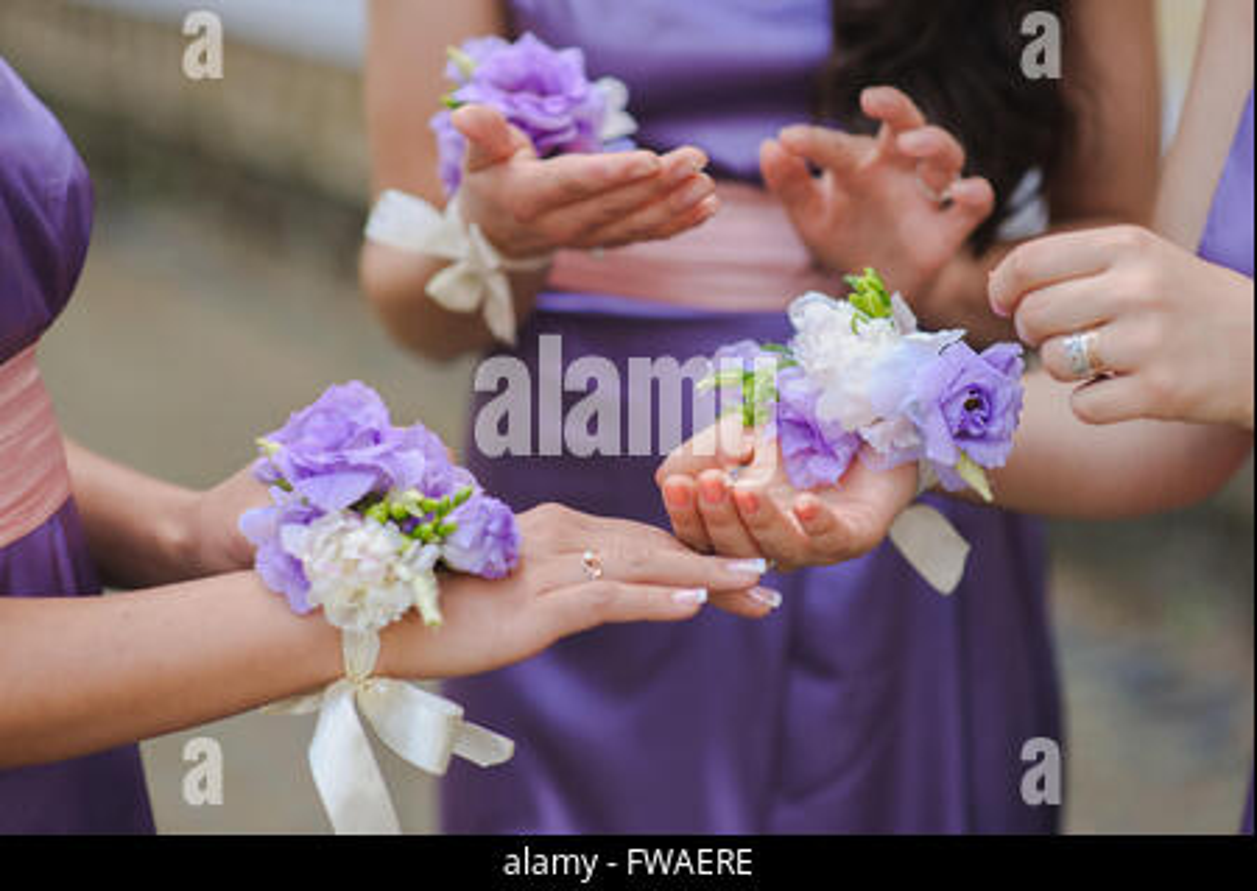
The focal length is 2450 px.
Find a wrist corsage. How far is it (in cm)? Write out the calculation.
Location: (370, 579)
Edge pixels: (358, 384), (392, 830)
Size in the image = sqrt((392 - 358)^2 + (830 - 384)^2) = 447 px
Physical size ≈ 19.1 cm
Depth = focal length * physical size / size in the image = 2450 * 19.1 / 447 = 104.7 cm
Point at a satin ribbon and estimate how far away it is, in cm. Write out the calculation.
Location: (395, 727)
Edge pixels: (263, 710), (512, 744)
Size in the image = sqrt((512 - 263)^2 + (744 - 710)^2) = 251 px
Physical size ≈ 10.9 cm
Depth = focal length * physical size / size in the image = 2450 * 10.9 / 251 = 106.4 cm
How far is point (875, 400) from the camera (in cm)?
105.1
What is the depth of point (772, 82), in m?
1.37
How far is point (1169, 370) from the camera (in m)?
1.05
